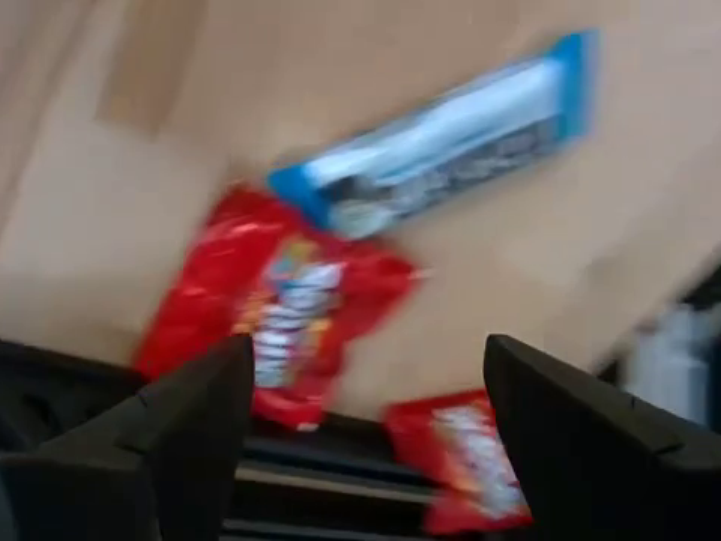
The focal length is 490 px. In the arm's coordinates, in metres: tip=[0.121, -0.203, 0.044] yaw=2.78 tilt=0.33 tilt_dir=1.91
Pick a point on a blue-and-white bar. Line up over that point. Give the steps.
Blue-and-white bar: at (439, 136)
Where the gripper would land: (328, 247)
Offset right in the image ~ 0.030 m
Offset up in the image ~ 0.034 m
Image right, in the arm's axes = (cos(yaw), sin(yaw)) = (cos(2.78), sin(2.78)) = (-0.935, 0.354)
Image up, in the arm's axes = (-sin(yaw), cos(yaw)) = (-0.354, -0.935)
Move = offset right * image right + offset up * image up = 0.030 * (-0.935, 0.354) + 0.034 * (-0.354, -0.935) = (-0.040, -0.021) m
New position = tip + move = (0.121, -0.203) + (-0.040, -0.021) = (0.081, -0.224) m
Length of the move = sqrt((-0.040)**2 + (-0.021)**2) = 0.045 m
Lined up already (within 0.02 m)? 0.045 >= 0.02, so no
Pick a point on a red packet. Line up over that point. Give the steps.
Red packet: at (283, 314)
Where the gripper would land: (328, 247)
Offset right in the image ~ -0.015 m
Offset up in the image ~ -0.024 m
Image right, in the arm's axes = (cos(yaw), sin(yaw)) = (cos(2.78), sin(2.78)) = (-0.935, 0.354)
Image up, in the arm's axes = (-sin(yaw), cos(yaw)) = (-0.354, -0.935)
Move = offset right * image right + offset up * image up = -0.015 * (-0.935, 0.354) + (-0.024) * (-0.354, -0.935) = (0.023, 0.017) m
New position = tip + move = (0.121, -0.203) + (0.023, 0.017) = (0.144, -0.186) m
Length of the move = sqrt(0.023**2 + 0.017**2) = 0.029 m
Lined up already (within 0.02 m)? 0.029 >= 0.02, so no
